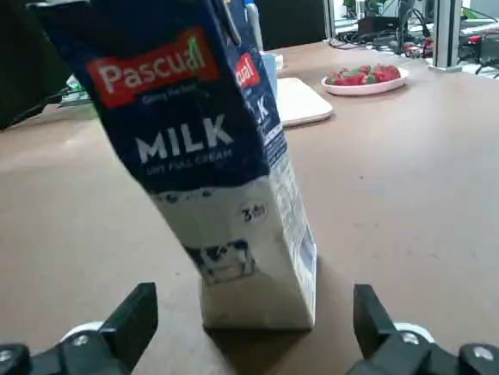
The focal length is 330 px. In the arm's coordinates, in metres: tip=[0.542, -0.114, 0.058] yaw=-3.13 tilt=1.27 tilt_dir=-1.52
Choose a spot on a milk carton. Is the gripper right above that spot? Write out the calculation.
Milk carton: at (161, 49)
Going straight down, the gripper lands at: (276, 367)
Error right in the image ≈ -0.022 m
Error up in the image ≈ 0.022 m
Image right, in the arm's axes = (cos(yaw), sin(yaw)) = (cos(-3.13), sin(-3.13)) = (-1.000, -0.012)
Image up, in the arm's axes = (-sin(yaw), cos(yaw)) = (0.012, -1.000)
Move = error right × image right + error up × image up = -0.022 × (-1.000, -0.012) + 0.022 × (0.012, -1.000) = (0.022, -0.022) m
Goal = tip + move = (0.542, -0.114) + (0.022, -0.022) = (0.564, -0.136) m
Length of the move = √(0.022² + (-0.022)²) = 0.031 m
Lined up (within 0.02 m)? 0.031 ≥ 0.02, so no
